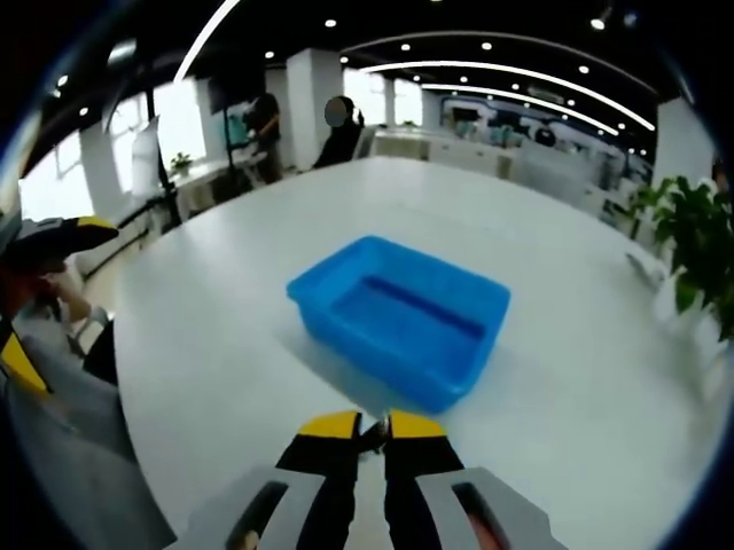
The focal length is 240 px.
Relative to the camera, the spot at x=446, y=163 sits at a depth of 2261 mm.
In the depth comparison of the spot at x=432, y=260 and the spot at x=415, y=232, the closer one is the spot at x=432, y=260.
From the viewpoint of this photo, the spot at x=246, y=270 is 324 mm away.
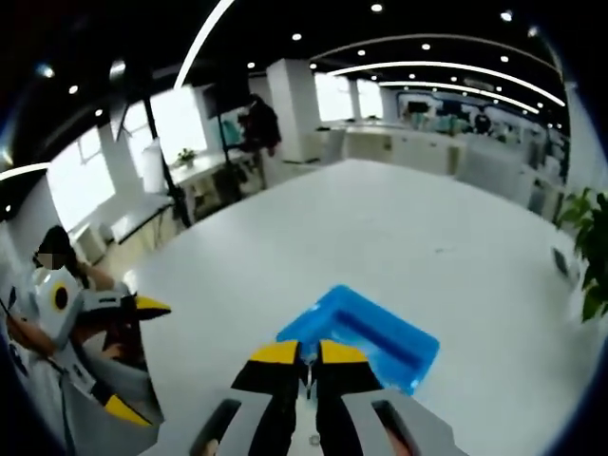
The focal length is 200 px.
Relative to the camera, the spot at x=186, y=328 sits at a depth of 305 mm.
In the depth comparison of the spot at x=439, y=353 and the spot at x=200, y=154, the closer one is the spot at x=439, y=353.
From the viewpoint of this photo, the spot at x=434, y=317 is 261 mm away.
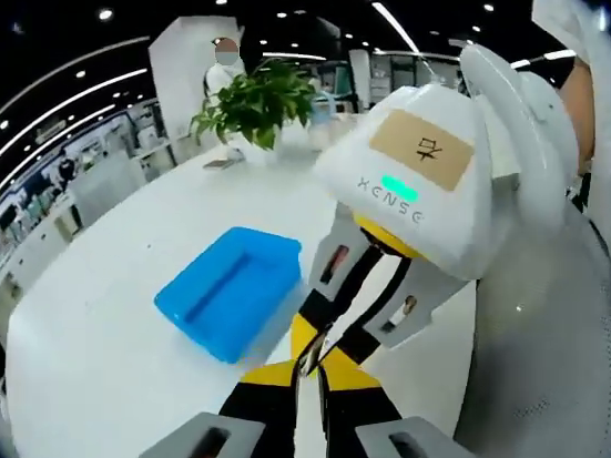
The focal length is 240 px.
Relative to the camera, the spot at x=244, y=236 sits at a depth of 342 mm.
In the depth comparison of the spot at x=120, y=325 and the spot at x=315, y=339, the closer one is the spot at x=315, y=339.
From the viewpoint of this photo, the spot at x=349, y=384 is 77 mm away.
